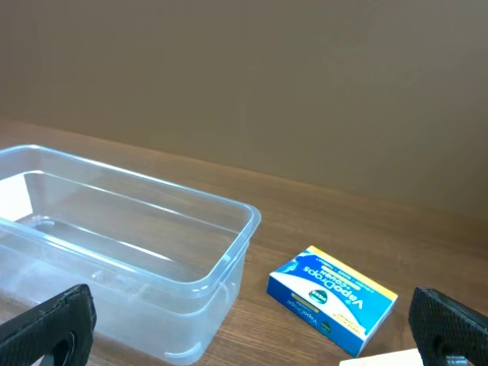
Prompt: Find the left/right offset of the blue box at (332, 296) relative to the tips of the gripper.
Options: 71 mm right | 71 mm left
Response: 71 mm right

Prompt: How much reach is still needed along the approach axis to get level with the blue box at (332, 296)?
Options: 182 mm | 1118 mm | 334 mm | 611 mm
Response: 182 mm

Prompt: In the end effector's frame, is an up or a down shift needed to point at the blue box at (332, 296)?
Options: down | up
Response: down

